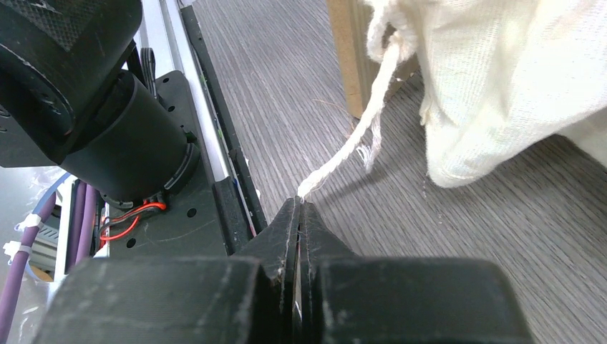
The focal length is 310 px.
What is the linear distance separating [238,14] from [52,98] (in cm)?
24.5

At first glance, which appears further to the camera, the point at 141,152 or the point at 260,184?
the point at 260,184

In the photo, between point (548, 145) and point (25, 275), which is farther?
point (25, 275)

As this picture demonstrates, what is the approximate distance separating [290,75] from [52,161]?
16.3cm

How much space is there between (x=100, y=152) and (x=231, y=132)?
9.1 cm

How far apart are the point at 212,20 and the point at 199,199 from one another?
0.22 m

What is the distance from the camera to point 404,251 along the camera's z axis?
0.15 metres

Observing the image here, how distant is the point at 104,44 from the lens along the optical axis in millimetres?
125

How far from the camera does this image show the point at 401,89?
0.672ft

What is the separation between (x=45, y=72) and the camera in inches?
4.00

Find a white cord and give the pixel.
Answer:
[358,136]

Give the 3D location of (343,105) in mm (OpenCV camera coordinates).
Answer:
(26, -46, 211)

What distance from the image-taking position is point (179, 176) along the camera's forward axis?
18.8 centimetres

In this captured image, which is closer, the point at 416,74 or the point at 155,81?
the point at 416,74

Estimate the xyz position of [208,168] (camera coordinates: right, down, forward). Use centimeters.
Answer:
(-6.3, -0.3, 20.3)

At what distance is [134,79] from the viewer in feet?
0.54

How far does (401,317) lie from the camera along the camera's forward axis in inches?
1.21

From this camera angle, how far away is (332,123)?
0.20m
